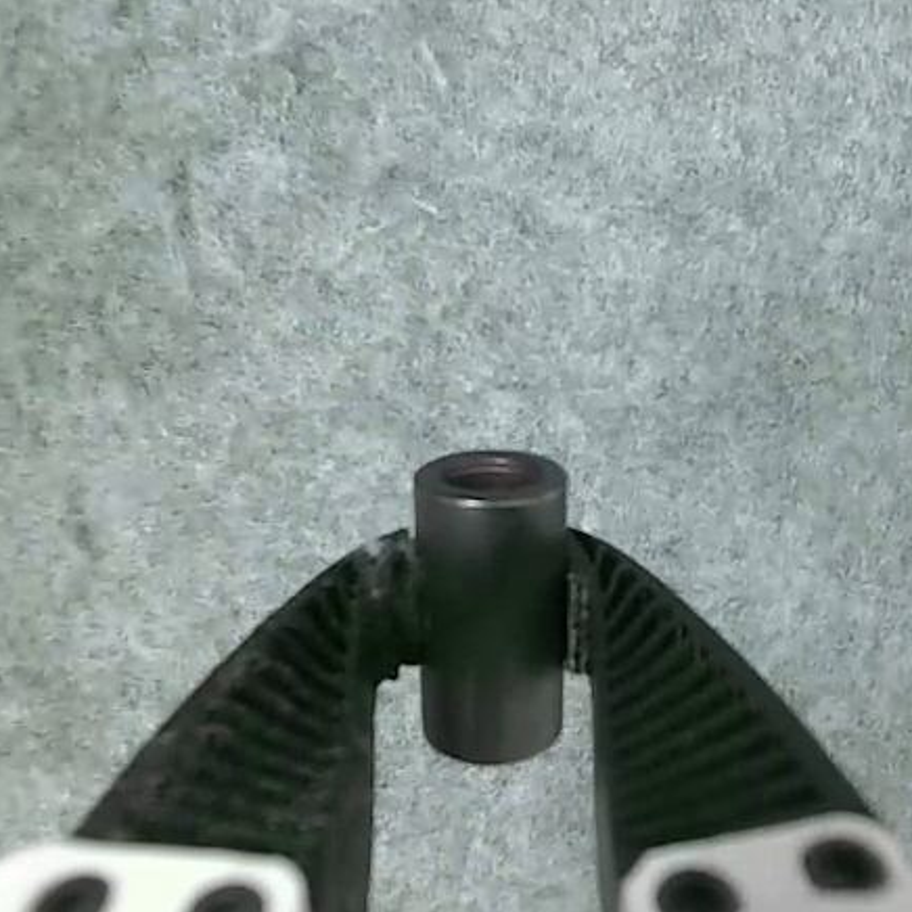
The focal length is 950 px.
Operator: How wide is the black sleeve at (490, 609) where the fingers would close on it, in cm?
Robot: ~2.0 cm
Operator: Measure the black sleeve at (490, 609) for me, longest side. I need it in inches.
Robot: ~1.7 in
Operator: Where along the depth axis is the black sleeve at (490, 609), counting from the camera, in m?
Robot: ~0.124 m
